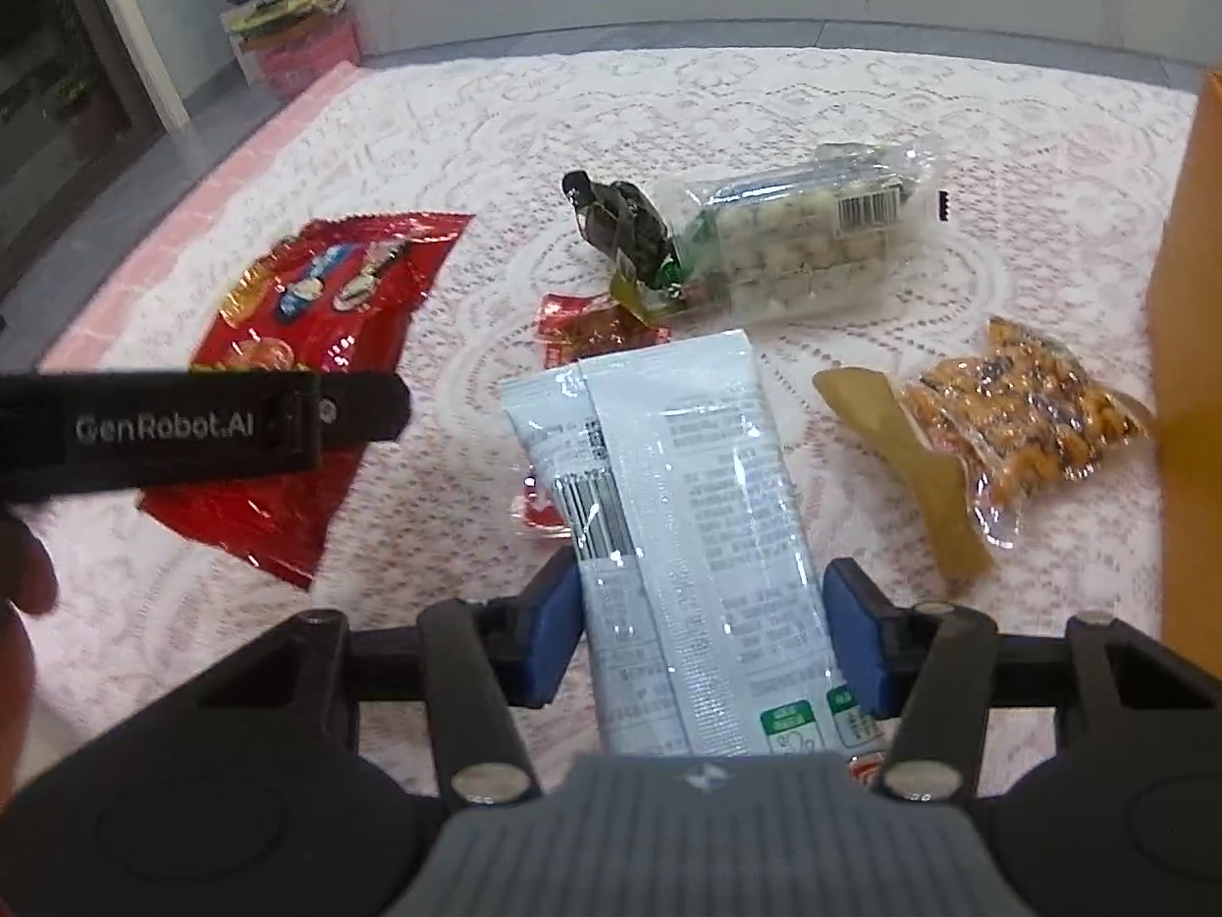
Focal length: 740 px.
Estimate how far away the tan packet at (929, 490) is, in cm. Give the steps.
True span ~ 8.4 cm
Endpoints: (849, 367), (983, 573)
Apparent span = sqrt((983 - 849)**2 + (573 - 367)**2) = 246 px
Distance from the camera = focal length * true span / apparent span = 740 * 8.4 / 246 = 25.3 cm
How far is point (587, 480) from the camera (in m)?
0.14
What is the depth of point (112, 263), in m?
1.45
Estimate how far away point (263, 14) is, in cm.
164.6
